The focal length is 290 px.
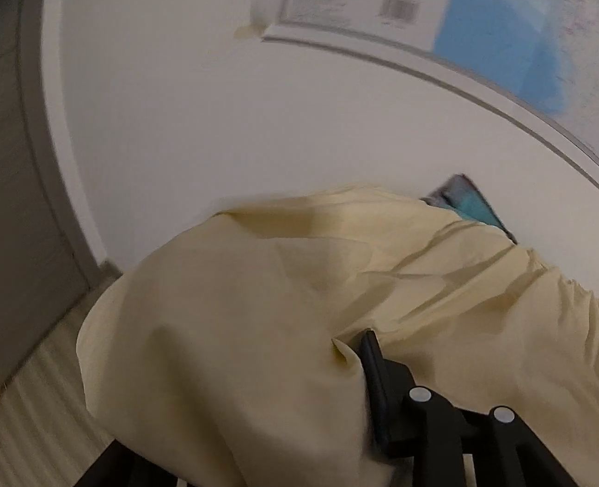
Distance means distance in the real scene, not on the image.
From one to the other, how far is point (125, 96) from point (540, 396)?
0.625 m

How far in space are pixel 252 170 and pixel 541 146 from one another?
0.989ft

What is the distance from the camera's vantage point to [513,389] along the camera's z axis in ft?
0.330

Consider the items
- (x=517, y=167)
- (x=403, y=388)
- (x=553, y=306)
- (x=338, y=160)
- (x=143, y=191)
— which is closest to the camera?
(x=403, y=388)

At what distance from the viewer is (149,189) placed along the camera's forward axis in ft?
1.616

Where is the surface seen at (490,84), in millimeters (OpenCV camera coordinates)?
(137, -124, 151)

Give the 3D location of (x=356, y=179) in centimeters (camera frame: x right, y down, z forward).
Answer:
(5.4, -6.3, 26.6)

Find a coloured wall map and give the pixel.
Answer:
[553,22]

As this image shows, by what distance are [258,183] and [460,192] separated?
0.226 meters

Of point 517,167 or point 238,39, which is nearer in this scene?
point 517,167

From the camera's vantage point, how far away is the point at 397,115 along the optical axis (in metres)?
0.210

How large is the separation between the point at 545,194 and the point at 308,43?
24.0 centimetres

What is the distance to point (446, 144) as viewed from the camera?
0.657 feet

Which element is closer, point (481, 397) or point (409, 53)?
point (481, 397)

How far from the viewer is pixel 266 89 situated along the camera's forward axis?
0.258m

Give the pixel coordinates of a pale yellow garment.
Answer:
(275, 369)

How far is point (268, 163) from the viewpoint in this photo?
31.2 centimetres

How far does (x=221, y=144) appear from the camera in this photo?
1.089ft

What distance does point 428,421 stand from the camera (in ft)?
0.193
